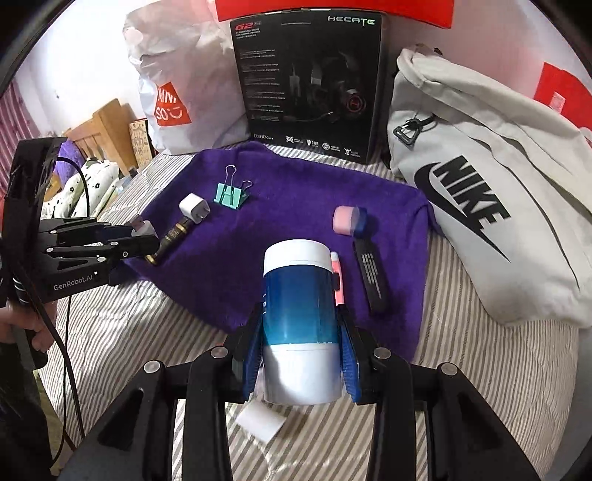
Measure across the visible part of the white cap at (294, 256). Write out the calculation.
True size ≈ 3.2 cm
Edge pixels: (264, 258), (330, 254)
Size in pixels = √((330 − 264)² + (258 − 254)²) = 66 px
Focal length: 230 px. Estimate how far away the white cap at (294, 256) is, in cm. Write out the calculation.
Distance from the camera = focal length × true size ÷ size in pixels = 230 × 3.2 ÷ 66 = 11.2 cm
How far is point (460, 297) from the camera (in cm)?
20.2
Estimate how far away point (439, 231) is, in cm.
23.7
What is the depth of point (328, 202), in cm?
27.5
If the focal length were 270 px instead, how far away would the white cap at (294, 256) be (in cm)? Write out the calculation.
Distance from the camera = focal length × true size ÷ size in pixels = 270 × 3.2 ÷ 66 = 13.1 cm
